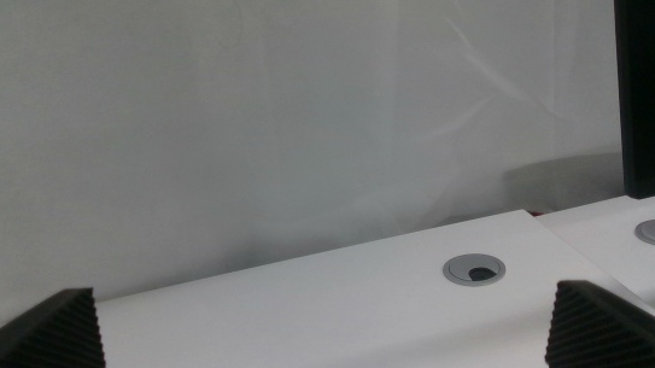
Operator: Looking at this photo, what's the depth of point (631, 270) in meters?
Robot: roughly 0.531 m
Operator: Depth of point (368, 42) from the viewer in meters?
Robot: roughly 0.583 m
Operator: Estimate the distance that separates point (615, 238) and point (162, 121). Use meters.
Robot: roughly 0.489 m
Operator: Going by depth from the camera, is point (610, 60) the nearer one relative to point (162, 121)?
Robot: nope
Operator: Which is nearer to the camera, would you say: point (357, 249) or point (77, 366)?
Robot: point (77, 366)
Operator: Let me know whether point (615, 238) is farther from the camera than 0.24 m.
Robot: yep
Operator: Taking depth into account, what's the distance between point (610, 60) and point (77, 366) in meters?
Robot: roughly 0.714 m
